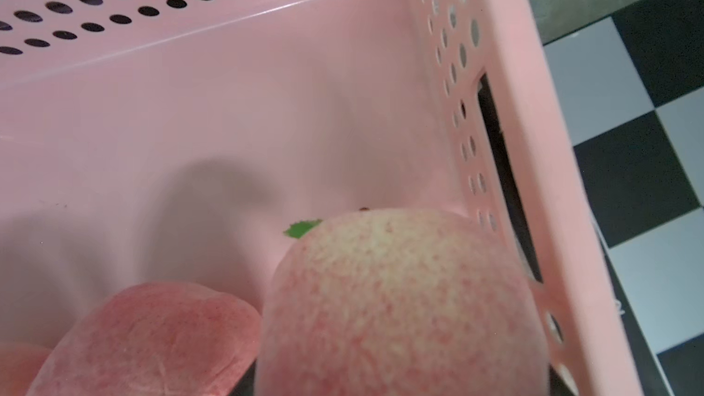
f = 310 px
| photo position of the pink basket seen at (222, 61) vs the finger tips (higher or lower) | higher |
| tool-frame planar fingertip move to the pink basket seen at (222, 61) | 0.09 metres left, then 0.06 metres up |
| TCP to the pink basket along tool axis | 0.12 metres |
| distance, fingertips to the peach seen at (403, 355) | 0.04 metres |
